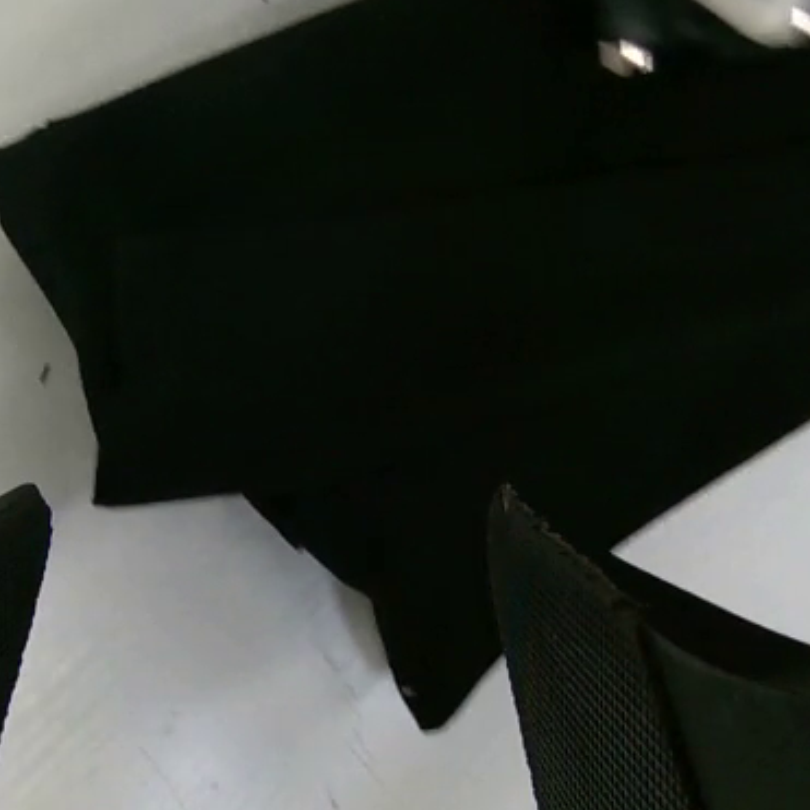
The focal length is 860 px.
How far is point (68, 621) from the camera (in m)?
0.218
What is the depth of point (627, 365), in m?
0.244
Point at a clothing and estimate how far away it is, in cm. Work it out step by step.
Pixel: (472, 269)
Opposite edges: (315, 17), (677, 501)
Apparent size = √((677 - 315)² + (501 - 17)²) = 604 px
Physical size ≈ 17.2 cm
Distance from the camera = focal length · physical size / apparent size = 860 · 17.2 / 604 = 24.5 cm
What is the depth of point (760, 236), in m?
0.248
